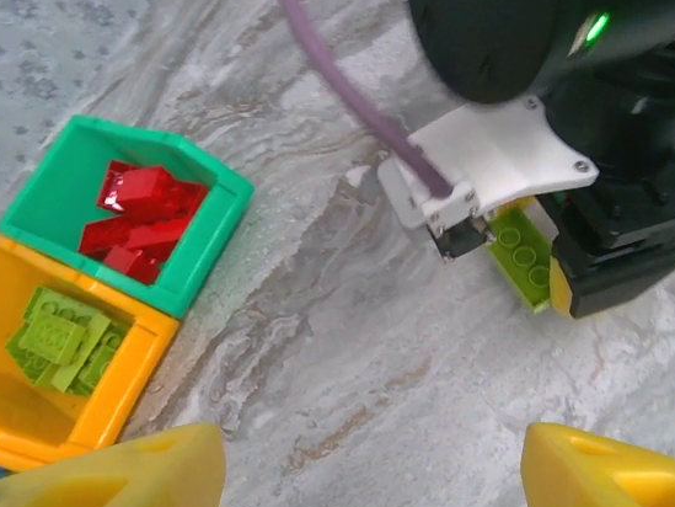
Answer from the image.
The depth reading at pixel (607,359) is 271 mm.
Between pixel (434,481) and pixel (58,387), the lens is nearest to pixel (434,481).
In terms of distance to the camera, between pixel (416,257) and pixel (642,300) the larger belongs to pixel (416,257).
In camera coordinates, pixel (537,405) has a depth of 276 mm.
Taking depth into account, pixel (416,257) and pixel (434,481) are 148 mm apart.
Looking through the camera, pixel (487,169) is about 186 mm away.
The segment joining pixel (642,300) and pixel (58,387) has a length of 414 mm.
